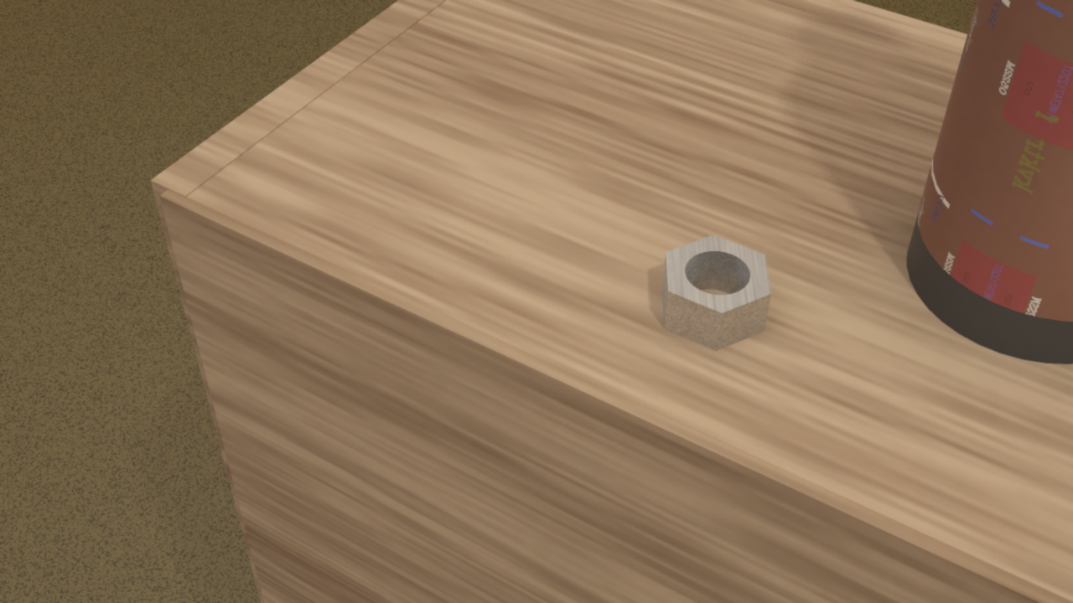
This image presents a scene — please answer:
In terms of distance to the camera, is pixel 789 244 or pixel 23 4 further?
pixel 23 4

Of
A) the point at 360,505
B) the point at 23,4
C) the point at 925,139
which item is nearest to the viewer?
the point at 925,139

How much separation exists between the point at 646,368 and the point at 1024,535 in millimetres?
95

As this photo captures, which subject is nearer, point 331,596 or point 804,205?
point 804,205

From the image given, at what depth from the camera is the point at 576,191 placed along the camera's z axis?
0.366 m

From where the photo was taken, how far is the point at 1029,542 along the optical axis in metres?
0.277

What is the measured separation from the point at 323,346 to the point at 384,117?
0.252 feet

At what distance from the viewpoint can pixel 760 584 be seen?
0.316m

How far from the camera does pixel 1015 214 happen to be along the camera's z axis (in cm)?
29.3

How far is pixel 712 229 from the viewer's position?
0.354 metres

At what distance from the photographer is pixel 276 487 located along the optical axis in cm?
43.7

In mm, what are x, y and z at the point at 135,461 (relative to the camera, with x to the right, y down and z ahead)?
(-304, 121, 956)

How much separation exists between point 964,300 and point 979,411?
0.098 feet

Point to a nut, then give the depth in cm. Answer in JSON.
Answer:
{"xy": [718, 274], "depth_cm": 33.2}

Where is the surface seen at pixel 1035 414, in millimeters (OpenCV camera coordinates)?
(121, 27, 304)

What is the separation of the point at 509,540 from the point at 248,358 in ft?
0.326

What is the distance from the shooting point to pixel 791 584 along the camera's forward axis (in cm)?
31.0

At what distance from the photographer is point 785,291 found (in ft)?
1.100
